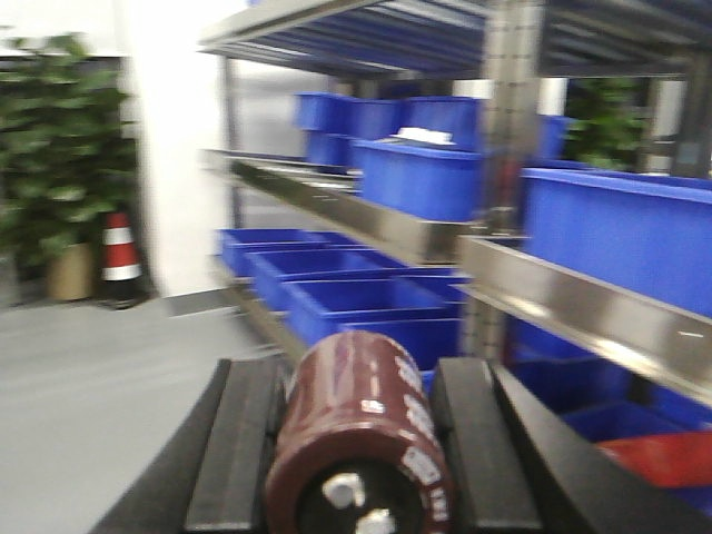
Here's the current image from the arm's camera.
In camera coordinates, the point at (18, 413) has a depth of 215 centimeters.
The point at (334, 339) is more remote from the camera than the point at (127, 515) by 5 centimeters.
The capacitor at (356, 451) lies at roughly 9 centimeters from the camera.
